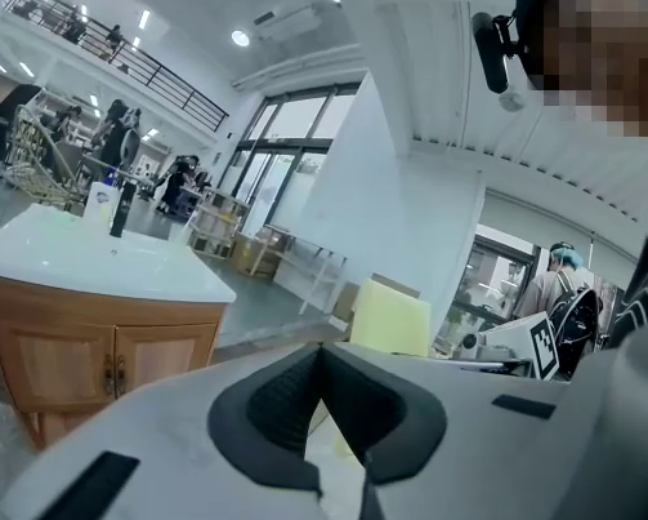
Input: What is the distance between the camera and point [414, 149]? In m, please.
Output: 2.318 meters
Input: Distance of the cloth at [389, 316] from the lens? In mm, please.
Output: 160 millimeters
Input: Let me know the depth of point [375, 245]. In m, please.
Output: 2.459 meters
